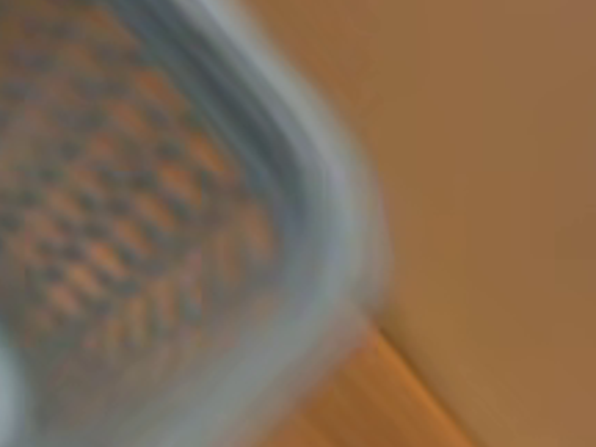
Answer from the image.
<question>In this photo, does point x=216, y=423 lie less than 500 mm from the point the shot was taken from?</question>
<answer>yep</answer>
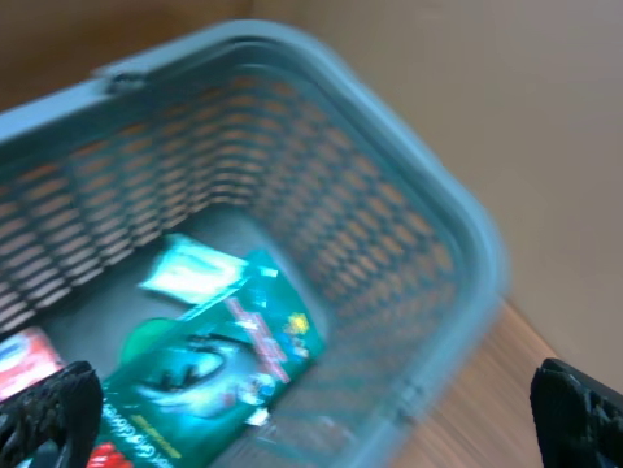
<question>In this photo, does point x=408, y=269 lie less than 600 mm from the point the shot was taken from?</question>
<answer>yep</answer>
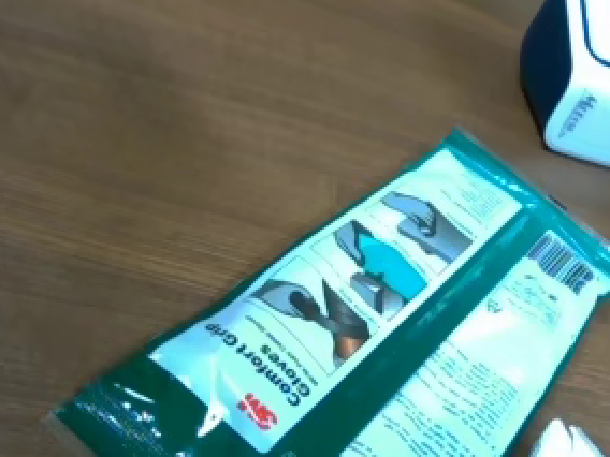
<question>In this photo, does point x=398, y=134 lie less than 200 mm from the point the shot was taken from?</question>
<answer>nope</answer>
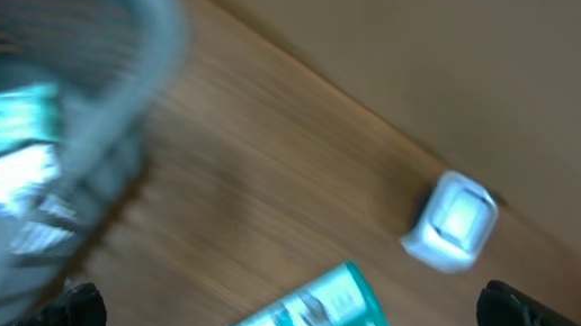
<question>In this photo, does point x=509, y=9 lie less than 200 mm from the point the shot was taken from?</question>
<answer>nope</answer>
